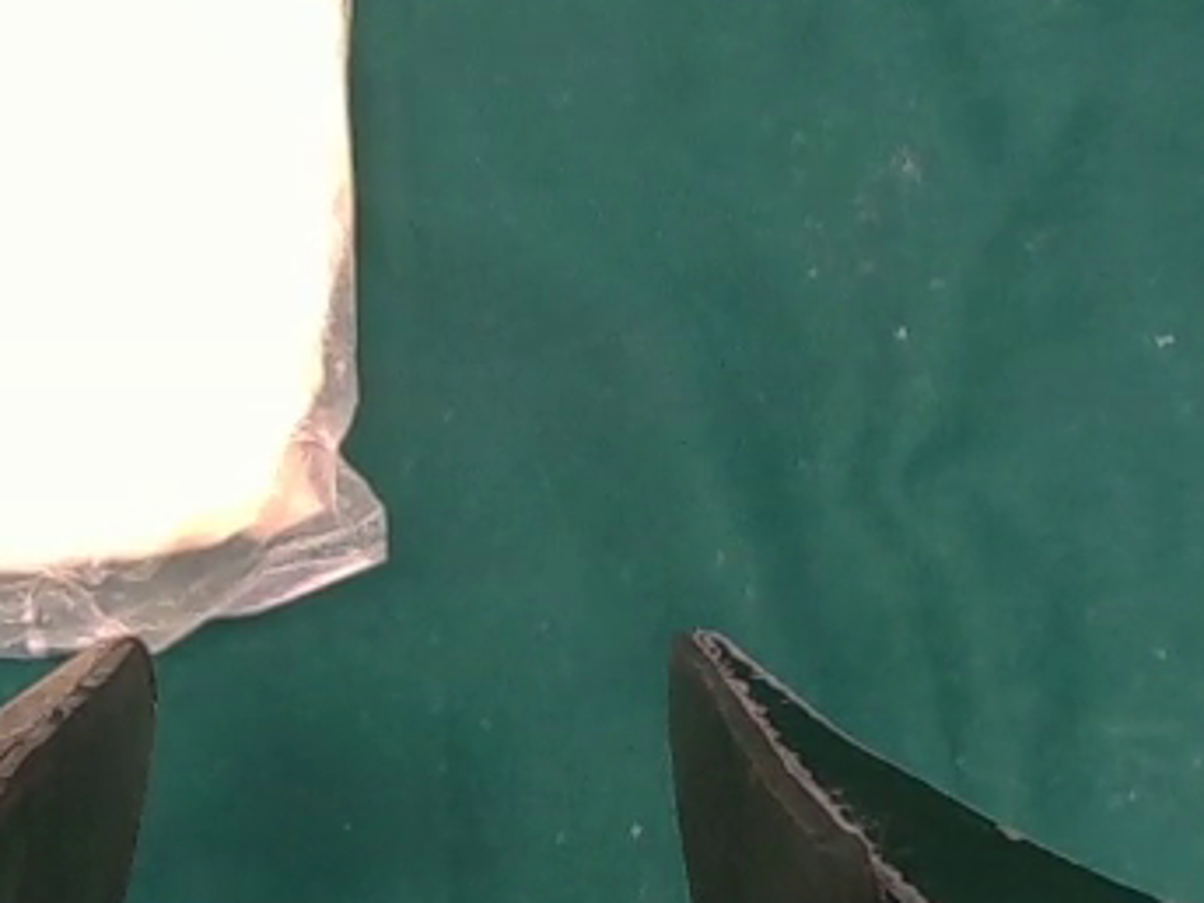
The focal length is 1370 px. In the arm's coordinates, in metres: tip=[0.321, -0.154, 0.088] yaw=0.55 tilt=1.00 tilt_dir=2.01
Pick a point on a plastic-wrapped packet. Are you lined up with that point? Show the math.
Plastic-wrapped packet: at (64, 229)
Where the gripper would land if lowered vertically: (349, 653)
Gap right in the image ≈ -0.045 m
Gap up in the image ≈ 0.061 m
Image right, in the arm's axes = (cos(yaw), sin(yaw)) = (cos(0.55), sin(0.55)) = (0.853, 0.523)
Image up, in the arm's axes = (-sin(yaw), cos(yaw)) = (-0.523, 0.853)
Move = gap right × image right + gap up × image up = -0.045 × (0.853, 0.523) + 0.061 × (-0.523, 0.853) = (-0.070, 0.028) m
Target = tip + move = (0.321, -0.154) + (-0.070, 0.028) = (0.251, -0.126) m
Distance to move = √((-0.070)² + 0.028²) = 0.075 m
Lined up (within 0.02 m)? 0.075 ≥ 0.02, so no
